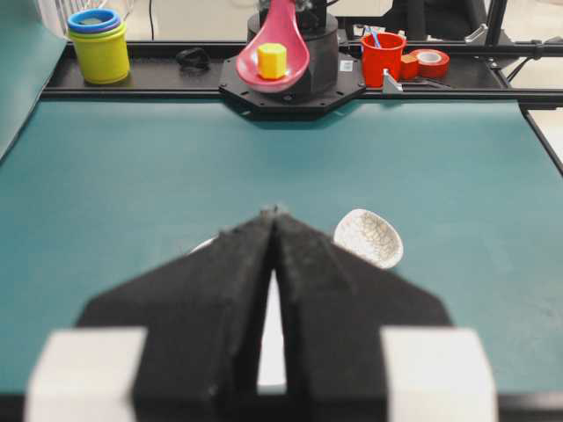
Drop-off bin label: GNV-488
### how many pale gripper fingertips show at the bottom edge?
Two

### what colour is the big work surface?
The work surface is teal green.

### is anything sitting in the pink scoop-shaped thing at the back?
Yes, a small yellow object

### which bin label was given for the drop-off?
The drop-off bin label is GNV-488.

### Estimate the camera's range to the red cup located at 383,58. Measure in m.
0.771

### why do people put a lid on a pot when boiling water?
The lid traps heat, so the water boils sooner.

